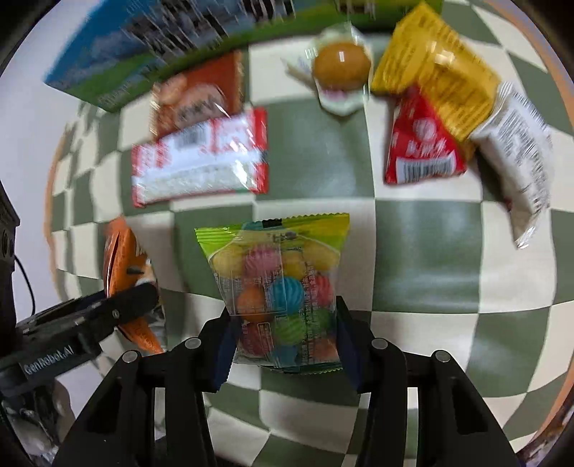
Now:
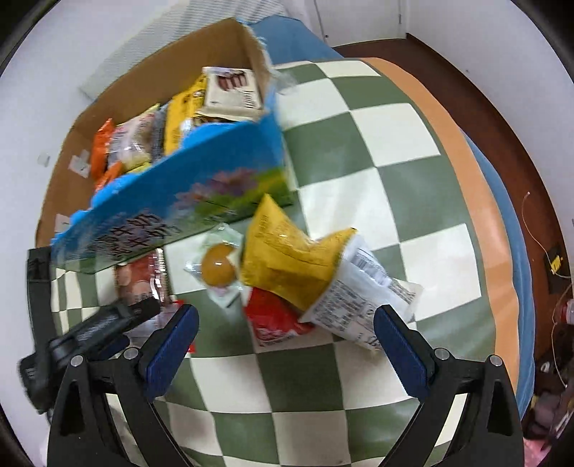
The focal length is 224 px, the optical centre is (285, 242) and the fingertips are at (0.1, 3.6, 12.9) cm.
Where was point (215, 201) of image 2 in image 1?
out of view
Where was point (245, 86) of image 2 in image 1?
out of view
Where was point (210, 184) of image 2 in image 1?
out of view
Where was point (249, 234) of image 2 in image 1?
[401, 27]
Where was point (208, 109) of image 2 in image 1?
out of view
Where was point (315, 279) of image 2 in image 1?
[483, 95]
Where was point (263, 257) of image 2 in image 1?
[427, 49]
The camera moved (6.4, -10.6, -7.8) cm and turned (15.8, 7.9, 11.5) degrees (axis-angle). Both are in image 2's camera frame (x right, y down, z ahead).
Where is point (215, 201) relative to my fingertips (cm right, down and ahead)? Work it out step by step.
Same point in image 1: out of view, so can't triangulate
Depth ≈ 16.7 cm
Right of the camera ≈ -5.5 cm
Down from the camera ≈ -3.2 cm
Offset = (right, down, depth) - fingertips = (-5.5, -3.2, 16.7) - (0.1, 3.6, 12.9) = (-5.6, -6.8, 3.8) cm
Between the fingers? no
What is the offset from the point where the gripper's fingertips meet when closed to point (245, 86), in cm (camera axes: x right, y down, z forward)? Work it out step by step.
Same point in image 1: out of view, so can't triangulate
Depth ≈ 22.1 cm
Right of the camera ≈ -4.9 cm
Down from the camera ≈ -19.1 cm
Offset = (right, down, depth) - fingertips = (-4.9, -19.1, 22.1) - (0.1, 3.6, 12.9) = (-5.0, -22.7, 9.2) cm
Between the fingers? no
